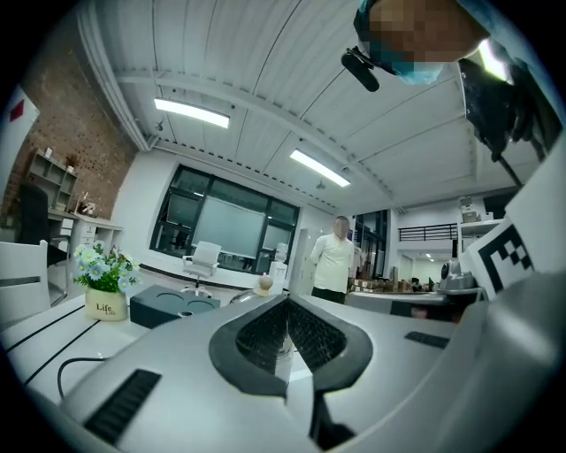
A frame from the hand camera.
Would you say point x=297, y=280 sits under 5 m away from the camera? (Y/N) Y.
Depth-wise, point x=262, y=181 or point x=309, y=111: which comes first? point x=309, y=111
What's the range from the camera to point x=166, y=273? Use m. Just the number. 2.28
